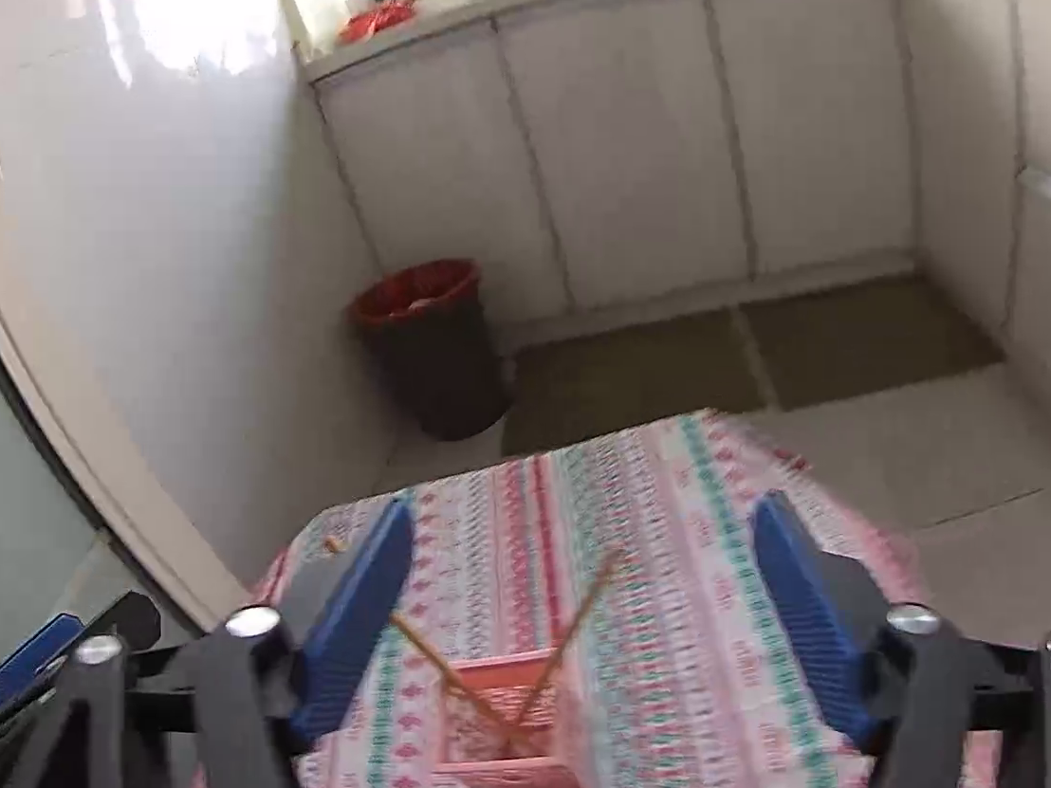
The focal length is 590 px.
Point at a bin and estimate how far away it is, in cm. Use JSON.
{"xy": [423, 326], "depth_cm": 100.3}
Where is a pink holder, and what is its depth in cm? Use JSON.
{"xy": [507, 780], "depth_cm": 26.7}
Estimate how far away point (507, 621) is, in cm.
45.1
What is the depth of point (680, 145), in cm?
108.1
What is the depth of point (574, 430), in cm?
108.0
